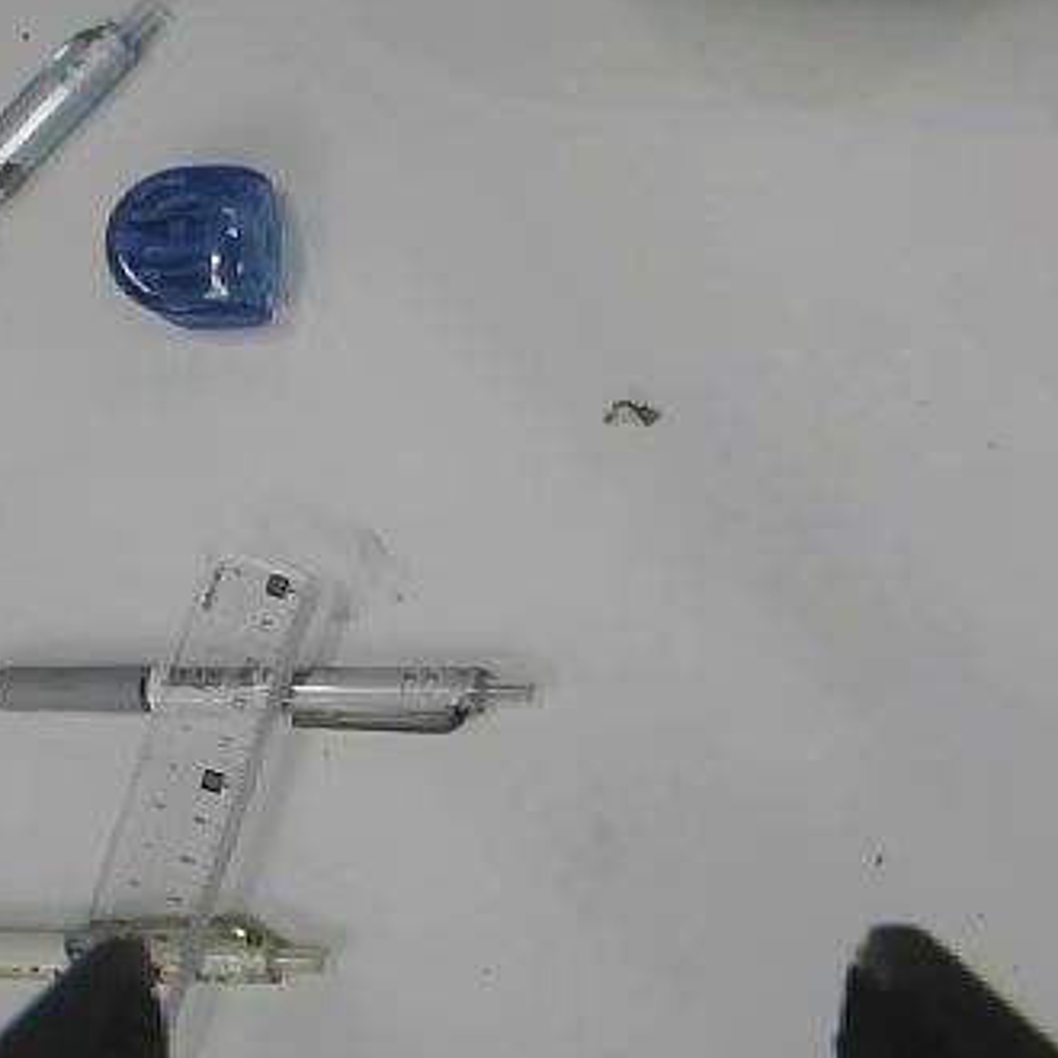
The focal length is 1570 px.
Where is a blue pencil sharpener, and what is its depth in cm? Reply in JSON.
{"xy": [190, 229], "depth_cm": 38.0}
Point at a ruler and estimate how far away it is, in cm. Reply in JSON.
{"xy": [248, 620], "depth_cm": 38.3}
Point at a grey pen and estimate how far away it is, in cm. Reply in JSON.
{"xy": [91, 65], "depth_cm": 39.4}
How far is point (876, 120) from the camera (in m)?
0.37
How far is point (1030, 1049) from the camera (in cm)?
9.8
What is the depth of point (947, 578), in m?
0.37
